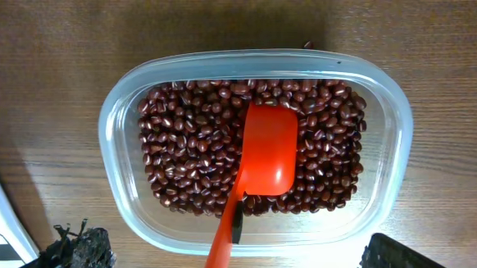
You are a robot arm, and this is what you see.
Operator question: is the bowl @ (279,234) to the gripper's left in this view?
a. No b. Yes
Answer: a.
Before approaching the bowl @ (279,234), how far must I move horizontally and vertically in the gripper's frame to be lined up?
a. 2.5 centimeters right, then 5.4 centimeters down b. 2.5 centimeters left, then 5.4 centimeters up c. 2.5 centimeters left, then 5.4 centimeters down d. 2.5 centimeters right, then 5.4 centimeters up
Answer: a.
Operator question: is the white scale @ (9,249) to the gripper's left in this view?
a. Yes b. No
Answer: a.
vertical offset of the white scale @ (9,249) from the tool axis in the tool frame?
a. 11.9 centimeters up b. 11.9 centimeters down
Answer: b.
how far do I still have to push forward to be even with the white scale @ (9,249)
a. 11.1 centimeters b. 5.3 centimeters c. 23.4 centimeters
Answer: a.
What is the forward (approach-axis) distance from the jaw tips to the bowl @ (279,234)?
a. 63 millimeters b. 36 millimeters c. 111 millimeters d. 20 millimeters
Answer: a.
